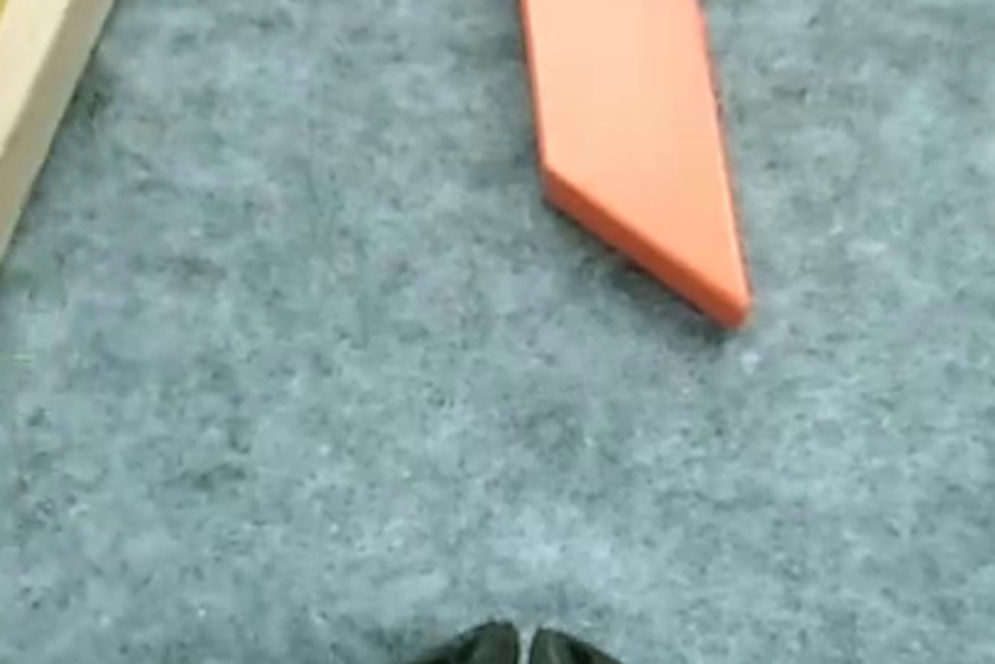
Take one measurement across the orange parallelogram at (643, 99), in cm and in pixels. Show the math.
Actual size ≈ 2.5 cm
Edges: (536, 118), (713, 88)
Apparent size = sqrt((713 - 536)^2 + (118 - 88)^2) = 180 px
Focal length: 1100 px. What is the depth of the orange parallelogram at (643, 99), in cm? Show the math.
Distance = focal length * actual size / apparent size = 1100 * 2.5 / 180 = 15.3 cm
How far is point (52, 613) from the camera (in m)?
0.15
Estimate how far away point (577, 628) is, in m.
0.14
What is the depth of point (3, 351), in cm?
15.7
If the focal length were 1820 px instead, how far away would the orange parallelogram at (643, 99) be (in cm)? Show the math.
Distance = focal length * actual size / apparent size = 1820 * 2.5 / 180 = 25.3 cm
